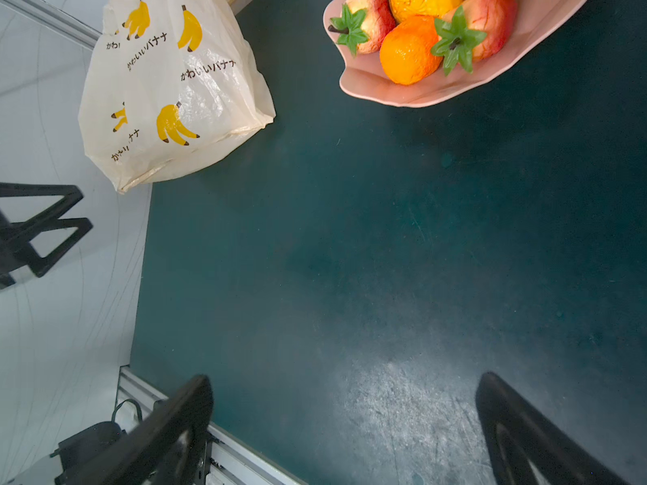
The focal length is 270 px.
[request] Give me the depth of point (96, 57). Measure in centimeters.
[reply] 45 cm.
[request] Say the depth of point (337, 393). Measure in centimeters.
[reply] 31 cm.
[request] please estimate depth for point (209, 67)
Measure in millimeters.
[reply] 378 mm.
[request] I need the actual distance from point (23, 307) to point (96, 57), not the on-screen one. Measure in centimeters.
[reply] 48 cm.
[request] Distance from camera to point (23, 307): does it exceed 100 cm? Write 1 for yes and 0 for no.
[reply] 0
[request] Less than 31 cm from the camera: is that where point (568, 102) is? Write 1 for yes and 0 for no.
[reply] 1
